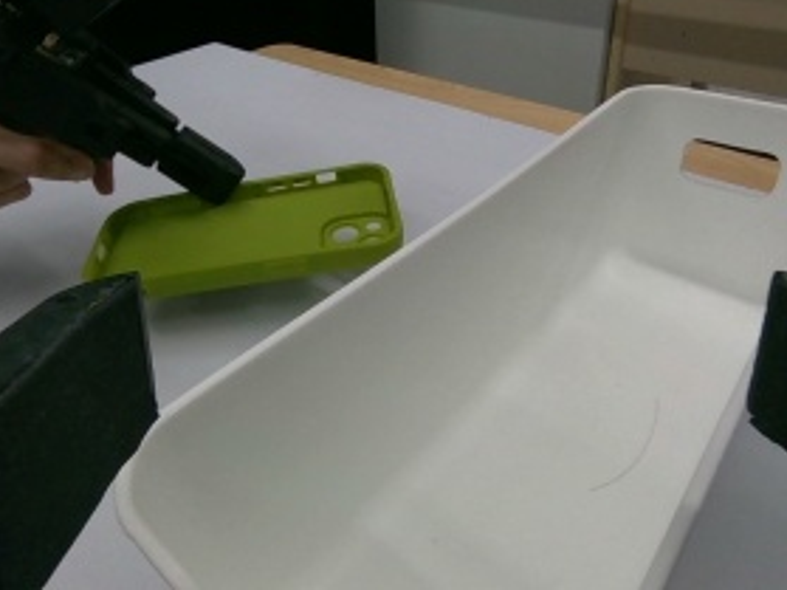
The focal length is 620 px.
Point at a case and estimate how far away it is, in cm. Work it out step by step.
Location: (249, 232)
Opposite edges: (89, 260), (398, 209)
Apparent size = sqrt((398 - 89)^2 + (260 - 209)^2) = 313 px
Actual size ≈ 15.5 cm
Distance = focal length * actual size / apparent size = 620 * 15.5 / 313 = 30.7 cm
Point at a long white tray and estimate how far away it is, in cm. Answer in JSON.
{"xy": [432, 252], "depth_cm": 19.1}
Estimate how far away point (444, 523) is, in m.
0.21
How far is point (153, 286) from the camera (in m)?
0.28
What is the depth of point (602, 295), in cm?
30.4
